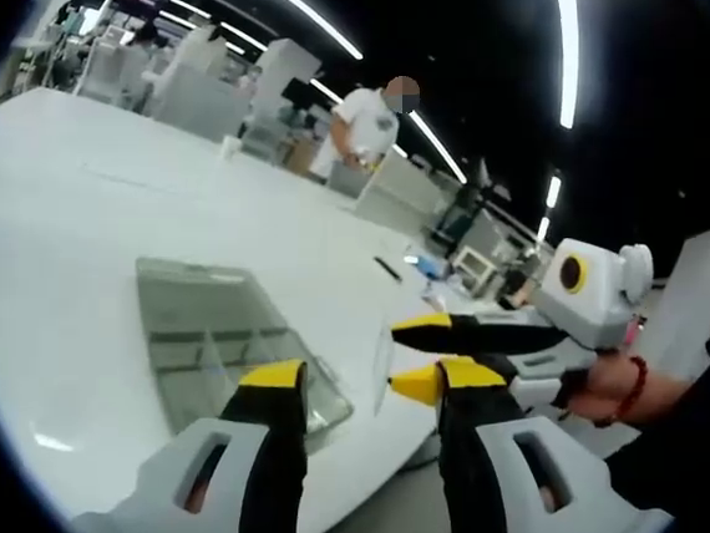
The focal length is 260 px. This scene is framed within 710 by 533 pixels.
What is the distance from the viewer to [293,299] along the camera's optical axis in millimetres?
412

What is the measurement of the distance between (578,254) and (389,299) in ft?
1.706

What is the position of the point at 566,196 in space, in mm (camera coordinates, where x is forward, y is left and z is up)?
(3438, -3701, 1179)

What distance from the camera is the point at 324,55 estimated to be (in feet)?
12.776

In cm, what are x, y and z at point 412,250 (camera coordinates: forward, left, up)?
(126.1, -28.0, 7.4)

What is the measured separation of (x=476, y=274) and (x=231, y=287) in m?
1.184

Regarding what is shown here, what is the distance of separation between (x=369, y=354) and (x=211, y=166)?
683 mm

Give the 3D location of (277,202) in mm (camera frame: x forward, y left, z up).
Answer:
(759, 236, 190)

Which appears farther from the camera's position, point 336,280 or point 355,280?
point 355,280

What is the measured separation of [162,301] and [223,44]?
2.418 metres

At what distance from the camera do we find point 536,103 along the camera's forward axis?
7.297 ft

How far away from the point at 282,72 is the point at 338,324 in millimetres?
5161

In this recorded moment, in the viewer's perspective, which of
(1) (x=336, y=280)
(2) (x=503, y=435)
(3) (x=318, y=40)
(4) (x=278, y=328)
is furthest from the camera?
(3) (x=318, y=40)

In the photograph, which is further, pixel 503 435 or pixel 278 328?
pixel 278 328

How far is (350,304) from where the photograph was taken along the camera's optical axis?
507 millimetres

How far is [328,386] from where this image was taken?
0.805 ft

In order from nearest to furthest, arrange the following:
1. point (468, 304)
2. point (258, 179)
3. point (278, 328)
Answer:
point (278, 328)
point (258, 179)
point (468, 304)

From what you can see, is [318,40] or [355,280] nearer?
[355,280]

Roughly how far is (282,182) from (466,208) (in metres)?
1.610

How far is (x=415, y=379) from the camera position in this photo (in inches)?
4.91

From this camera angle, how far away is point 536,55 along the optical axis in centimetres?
149.4

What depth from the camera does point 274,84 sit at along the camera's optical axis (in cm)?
386.3

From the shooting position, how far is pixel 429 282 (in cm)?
98.8
